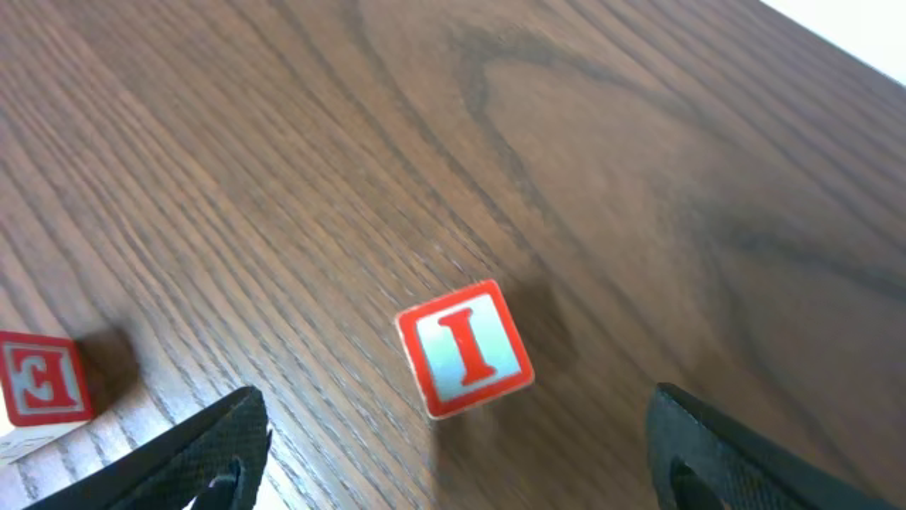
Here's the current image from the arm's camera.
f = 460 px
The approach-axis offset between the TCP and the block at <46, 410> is 3.0cm.
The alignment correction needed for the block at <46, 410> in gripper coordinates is 11.9cm to the left and 2.7cm down.
